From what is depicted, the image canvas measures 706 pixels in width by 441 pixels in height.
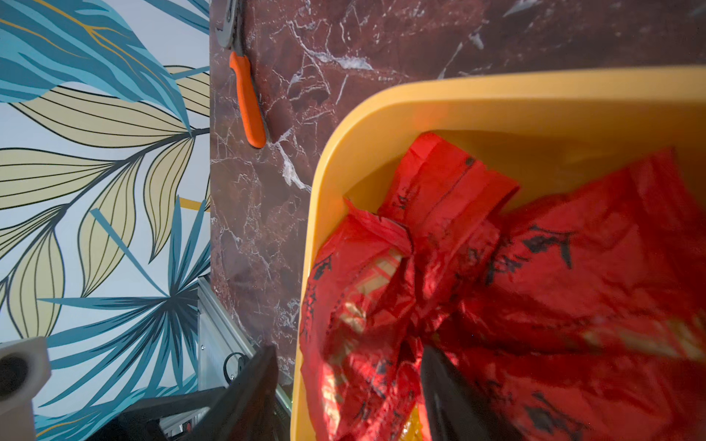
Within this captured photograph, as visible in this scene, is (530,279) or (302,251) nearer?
(530,279)

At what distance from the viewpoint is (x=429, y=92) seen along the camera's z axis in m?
0.081

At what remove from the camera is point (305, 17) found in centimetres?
21.1

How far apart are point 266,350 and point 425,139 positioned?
10.6 centimetres

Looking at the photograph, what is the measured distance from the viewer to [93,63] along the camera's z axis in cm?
31.9

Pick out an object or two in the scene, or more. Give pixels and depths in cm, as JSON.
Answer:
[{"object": "red tea bags", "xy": [536, 286], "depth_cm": 9.2}]

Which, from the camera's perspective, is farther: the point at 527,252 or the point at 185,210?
the point at 185,210

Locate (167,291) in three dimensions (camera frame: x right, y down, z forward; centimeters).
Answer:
(-35.5, 12.6, 46.9)

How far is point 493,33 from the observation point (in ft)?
0.403

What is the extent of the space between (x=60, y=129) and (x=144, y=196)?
12.1 centimetres

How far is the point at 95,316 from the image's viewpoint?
399 millimetres

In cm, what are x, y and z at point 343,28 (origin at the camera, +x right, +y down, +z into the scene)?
(-0.7, -13.4, 18.4)

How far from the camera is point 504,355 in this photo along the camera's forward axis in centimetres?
9.2

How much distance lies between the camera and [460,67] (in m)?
0.135

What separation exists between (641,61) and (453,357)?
0.125 metres

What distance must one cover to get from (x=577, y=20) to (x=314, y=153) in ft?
0.573

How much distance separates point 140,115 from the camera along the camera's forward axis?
36.7 centimetres

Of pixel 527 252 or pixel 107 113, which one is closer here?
pixel 527 252
